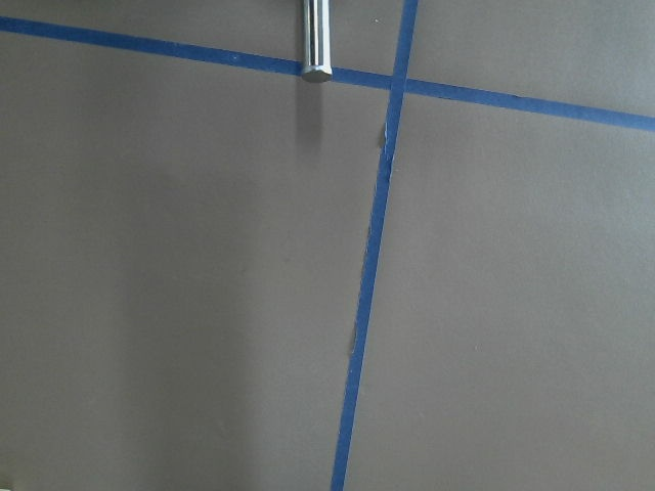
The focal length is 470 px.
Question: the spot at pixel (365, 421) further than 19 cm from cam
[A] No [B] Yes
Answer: B

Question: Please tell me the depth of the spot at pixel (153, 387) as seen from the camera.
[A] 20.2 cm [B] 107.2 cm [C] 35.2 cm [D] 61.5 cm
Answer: C

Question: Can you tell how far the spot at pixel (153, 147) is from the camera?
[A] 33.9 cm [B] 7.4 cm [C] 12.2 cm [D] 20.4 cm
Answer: A

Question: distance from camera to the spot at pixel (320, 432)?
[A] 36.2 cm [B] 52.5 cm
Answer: A

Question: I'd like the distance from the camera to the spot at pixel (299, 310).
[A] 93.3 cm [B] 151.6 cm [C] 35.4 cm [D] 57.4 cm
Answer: C

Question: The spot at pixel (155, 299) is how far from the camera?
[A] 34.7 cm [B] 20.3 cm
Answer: A

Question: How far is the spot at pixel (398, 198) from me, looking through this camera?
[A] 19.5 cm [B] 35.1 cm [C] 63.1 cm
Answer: B

